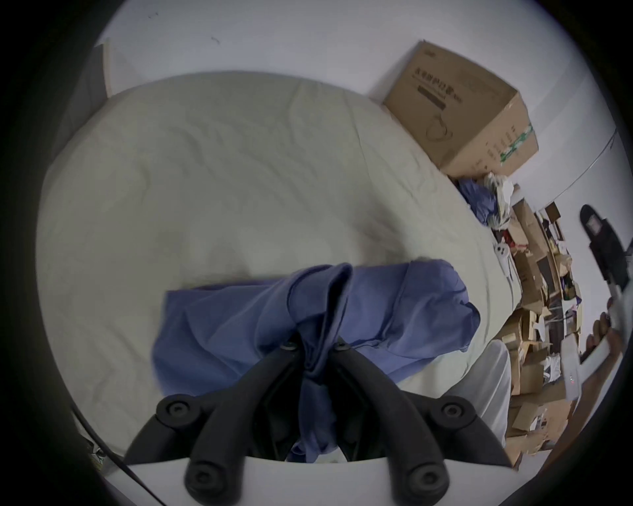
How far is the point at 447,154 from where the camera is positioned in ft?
1.765

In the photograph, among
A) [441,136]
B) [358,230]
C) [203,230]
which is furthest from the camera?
[441,136]

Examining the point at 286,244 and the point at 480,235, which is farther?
the point at 480,235

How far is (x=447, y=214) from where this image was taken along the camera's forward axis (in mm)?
436

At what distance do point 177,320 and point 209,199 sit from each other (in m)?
0.167

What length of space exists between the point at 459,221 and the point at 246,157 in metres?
0.589

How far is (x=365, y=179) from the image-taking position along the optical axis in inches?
14.11

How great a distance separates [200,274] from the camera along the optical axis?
0.188 metres

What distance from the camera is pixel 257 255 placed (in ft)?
0.727

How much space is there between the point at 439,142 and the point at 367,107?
341mm

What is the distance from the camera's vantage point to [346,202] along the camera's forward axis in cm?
31.0

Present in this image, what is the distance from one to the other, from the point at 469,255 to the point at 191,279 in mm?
606

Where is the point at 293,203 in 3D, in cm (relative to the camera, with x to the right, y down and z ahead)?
(-3.5, -7.6, 27.2)

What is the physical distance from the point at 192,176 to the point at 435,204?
54.9 centimetres

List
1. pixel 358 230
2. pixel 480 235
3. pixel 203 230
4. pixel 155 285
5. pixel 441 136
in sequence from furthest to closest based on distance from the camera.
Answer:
1. pixel 441 136
2. pixel 480 235
3. pixel 358 230
4. pixel 203 230
5. pixel 155 285

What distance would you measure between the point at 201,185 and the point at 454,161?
2.644 feet

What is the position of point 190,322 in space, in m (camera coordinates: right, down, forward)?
(-0.121, 0.066, 0.145)

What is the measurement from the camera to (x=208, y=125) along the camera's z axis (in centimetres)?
29.3

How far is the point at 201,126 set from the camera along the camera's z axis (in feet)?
0.940

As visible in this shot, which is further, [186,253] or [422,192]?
[422,192]

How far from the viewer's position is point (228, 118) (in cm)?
32.0

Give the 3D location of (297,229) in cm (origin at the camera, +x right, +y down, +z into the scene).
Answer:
(-2.7, -3.3, 25.5)

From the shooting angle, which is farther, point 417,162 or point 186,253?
point 417,162
